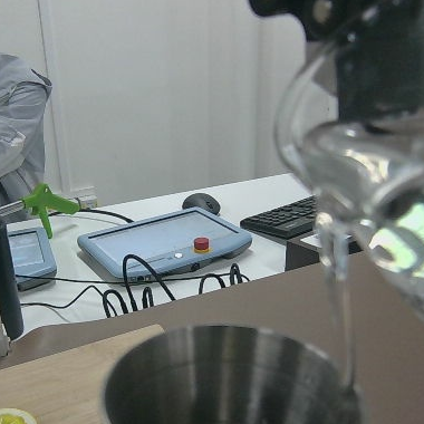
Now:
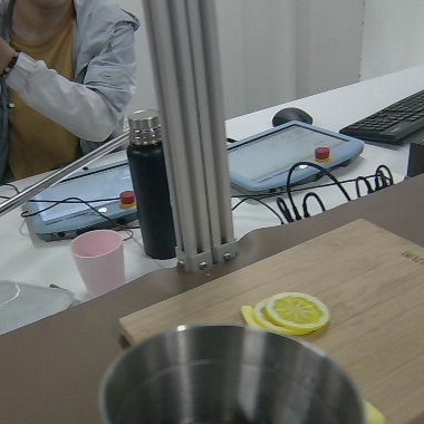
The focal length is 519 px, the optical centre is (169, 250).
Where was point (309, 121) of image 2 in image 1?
[216, 208]
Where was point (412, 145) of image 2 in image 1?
[288, 244]
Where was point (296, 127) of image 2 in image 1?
[195, 214]
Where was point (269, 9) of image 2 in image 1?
[232, 96]
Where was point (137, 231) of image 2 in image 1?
out of view
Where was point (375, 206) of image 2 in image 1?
[190, 311]
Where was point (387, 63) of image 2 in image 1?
hidden
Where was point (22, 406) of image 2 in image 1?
out of view
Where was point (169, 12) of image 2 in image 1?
out of view
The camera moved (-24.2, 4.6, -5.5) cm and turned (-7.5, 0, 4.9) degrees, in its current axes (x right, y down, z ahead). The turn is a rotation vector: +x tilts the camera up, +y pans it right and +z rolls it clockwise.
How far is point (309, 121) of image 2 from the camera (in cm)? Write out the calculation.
In image 1: (216, 208)
Lens distortion: small
Corrected for the turn = (216, 208) rotated by (7.5, 0, -4.9) degrees = (210, 135)
Disparity in x = 210 - 309 = -99 px
Pixels from centre = 210 - 169 = 41 px
Depth = (focal length × move right - pixels from centre × move ahead) / disparity = (519 × (-24.2) - 41 × (-5.5)) / (-99) = (-12559.8 - (-225.5)) / (-99) = -12334.3 / (-99) = 124.6 cm
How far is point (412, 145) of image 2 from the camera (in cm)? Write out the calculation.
In image 1: (288, 244)
Lens distortion: small
Corrected for the turn = (288, 244) rotated by (7.5, 0, -4.9) degrees = (285, 165)
Disparity in x = 285 - 412 = -127 px
Pixels from centre = 285 - 169 = 116 px
Depth = (focal length × move right - pixels from centre × move ahead) / disparity = (519 × (-24.2) - 116 × (-5.5)) / (-127) = (-12559.8 - (-638)) / (-127) = -11921.8 / (-127) = 93.9 cm
